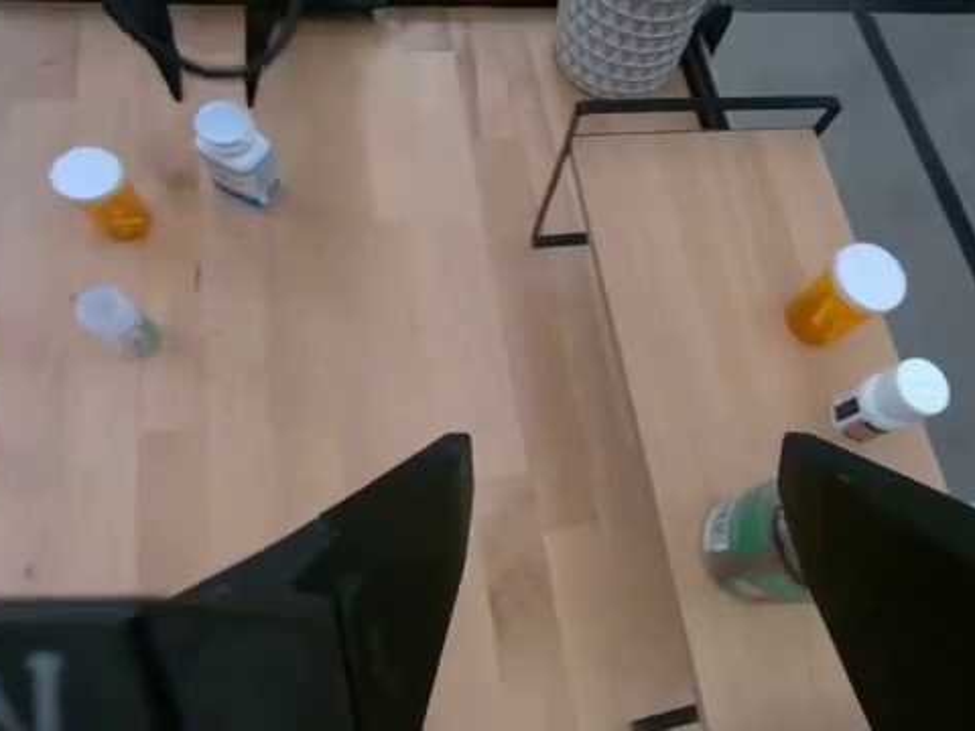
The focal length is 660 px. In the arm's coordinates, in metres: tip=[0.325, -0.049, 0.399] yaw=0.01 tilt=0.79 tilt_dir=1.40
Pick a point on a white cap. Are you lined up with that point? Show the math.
White cap: at (870, 281)
Going straight down, the gripper lands at: (473, 618)
Offset right in the image ≈ 0.212 m
Offset up in the image ≈ 0.180 m
Image right, in the arm's axes = (cos(yaw), sin(yaw)) = (cos(0.01), sin(0.01)) = (1.000, 0.010)
Image up, in the arm's axes = (-sin(yaw), cos(yaw)) = (-0.010, 1.000)
Move = offset right * image right + offset up * image up = 0.212 * (1.000, 0.010) + 0.180 * (-0.010, 1.000) = (0.210, 0.182) m
New position = tip + move = (0.325, -0.049) + (0.210, 0.182) = (0.535, 0.133) m
Distance to move = sqrt(0.210^2 + 0.182^2) = 0.278 m
Lined up (within 0.02 m)? 0.278 >= 0.02, so no
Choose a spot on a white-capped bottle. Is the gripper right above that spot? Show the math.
White-capped bottle: at (902, 394)
Going straight down, the gripper lands at: (473, 618)
Offset right in the image ≈ 0.215 m
Offset up in the image ≈ 0.107 m
Image right, in the arm's axes = (cos(yaw), sin(yaw)) = (cos(0.01), sin(0.01)) = (1.000, 0.010)
Image up, in the arm's axes = (-sin(yaw), cos(yaw)) = (-0.010, 1.000)
Move = offset right * image right + offset up * image up = 0.215 * (1.000, 0.010) + 0.107 * (-0.010, 1.000) = (0.214, 0.109) m
New position = tip + move = (0.325, -0.049) + (0.214, 0.109) = (0.539, 0.060) m
Distance to move = sqrt(0.214^2 + 0.109^2) = 0.240 m
Lined up (within 0.02 m)? 0.240 >= 0.02, so no
